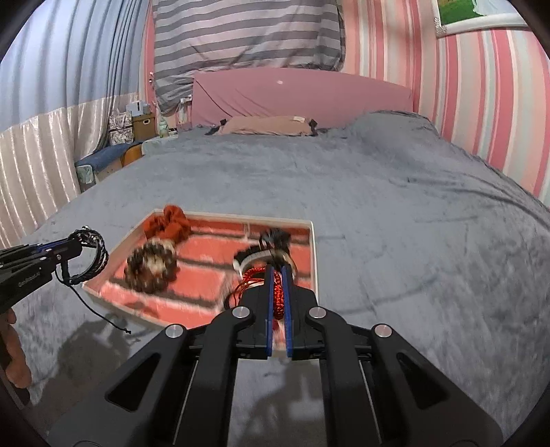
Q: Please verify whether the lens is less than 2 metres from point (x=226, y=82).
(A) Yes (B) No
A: (A)
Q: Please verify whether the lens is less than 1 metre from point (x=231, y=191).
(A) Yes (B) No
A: (A)
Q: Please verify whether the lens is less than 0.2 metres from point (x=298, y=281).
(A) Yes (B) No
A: (B)
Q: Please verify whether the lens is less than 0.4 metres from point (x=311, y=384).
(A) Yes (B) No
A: (A)
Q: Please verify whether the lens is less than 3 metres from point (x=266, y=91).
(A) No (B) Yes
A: (B)
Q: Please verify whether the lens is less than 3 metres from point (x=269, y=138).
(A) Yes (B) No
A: (A)
